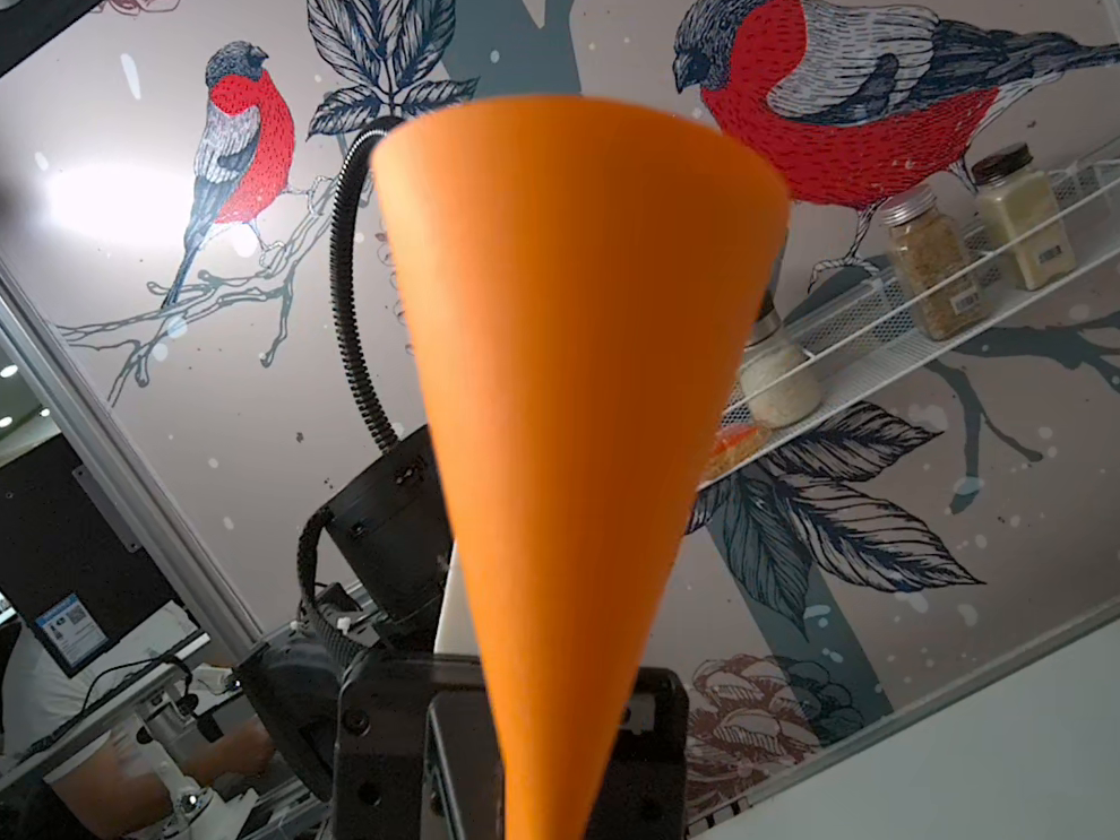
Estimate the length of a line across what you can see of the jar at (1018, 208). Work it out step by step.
Actual size ~ 10.7 cm
Edge pixels: (995, 154), (1050, 281)
Size in pixels = sqrt((1050 - 995)**2 + (281 - 154)**2) = 138 px
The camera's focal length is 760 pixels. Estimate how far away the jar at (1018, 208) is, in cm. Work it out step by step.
Depth = focal length * actual size / size in pixels = 760 * 10.7 / 138 = 58.9 cm
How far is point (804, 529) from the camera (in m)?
0.80
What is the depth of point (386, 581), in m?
0.29
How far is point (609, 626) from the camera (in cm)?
8.9
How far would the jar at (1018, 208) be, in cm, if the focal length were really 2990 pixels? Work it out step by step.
Depth = focal length * actual size / size in pixels = 2990 * 10.7 / 138 = 231.8 cm
